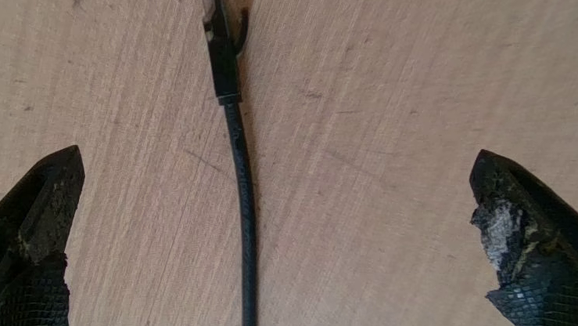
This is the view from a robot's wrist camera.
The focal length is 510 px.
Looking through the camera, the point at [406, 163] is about 17.7 centimeters away.
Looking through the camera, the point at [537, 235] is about 9.5 centimeters away.
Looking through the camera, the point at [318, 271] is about 18.8 centimeters away.
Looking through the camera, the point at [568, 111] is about 17.1 centimeters away.
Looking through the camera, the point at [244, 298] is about 19.0 centimeters away.
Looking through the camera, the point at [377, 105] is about 17.3 centimeters away.
